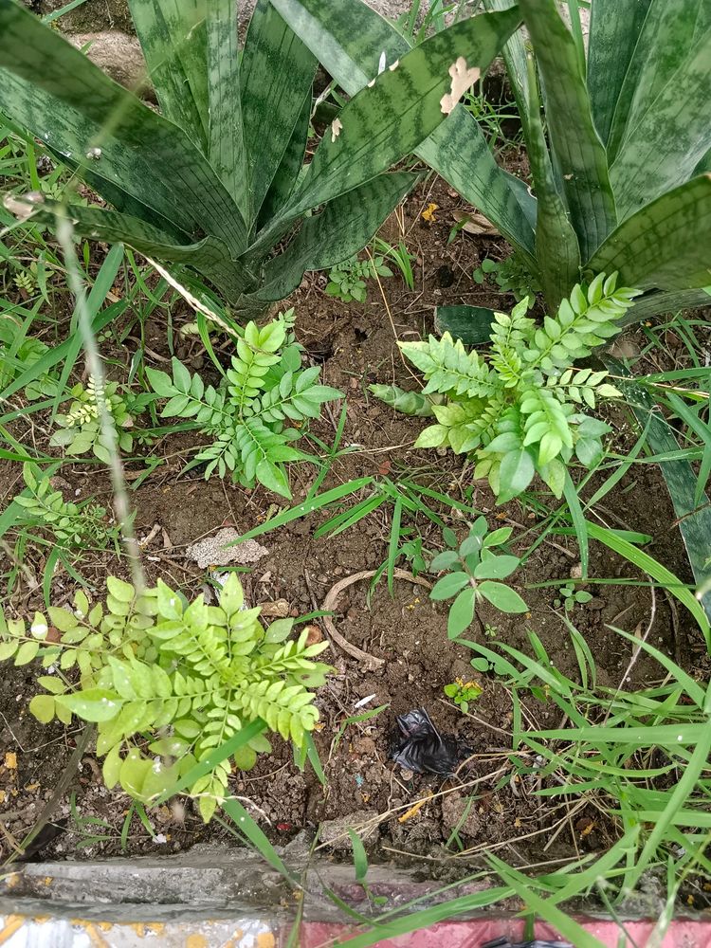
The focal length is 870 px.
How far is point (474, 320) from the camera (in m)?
0.776
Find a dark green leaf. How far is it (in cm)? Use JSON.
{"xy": [337, 232], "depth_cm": 69.1}
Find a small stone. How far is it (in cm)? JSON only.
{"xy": [225, 551], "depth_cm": 77.7}
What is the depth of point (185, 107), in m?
0.649
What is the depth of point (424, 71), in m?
0.559
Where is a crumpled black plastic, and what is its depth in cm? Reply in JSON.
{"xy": [424, 745], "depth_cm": 72.8}
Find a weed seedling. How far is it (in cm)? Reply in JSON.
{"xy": [475, 574], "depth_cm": 66.0}
